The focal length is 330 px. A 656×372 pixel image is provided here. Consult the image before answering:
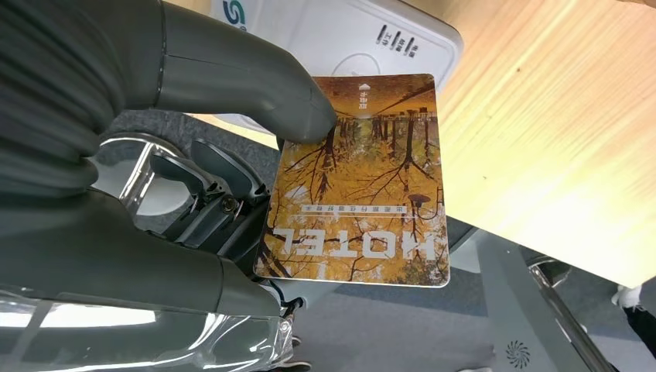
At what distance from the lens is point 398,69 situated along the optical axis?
17.1 cm

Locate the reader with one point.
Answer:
(348, 35)

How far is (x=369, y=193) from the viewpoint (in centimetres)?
11.6

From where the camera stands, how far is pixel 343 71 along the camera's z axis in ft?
0.564

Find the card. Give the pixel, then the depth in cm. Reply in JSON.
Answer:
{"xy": [360, 182], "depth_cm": 11.9}

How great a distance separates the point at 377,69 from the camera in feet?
0.561

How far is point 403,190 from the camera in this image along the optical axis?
4.51 inches

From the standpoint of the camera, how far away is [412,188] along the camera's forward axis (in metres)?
0.114
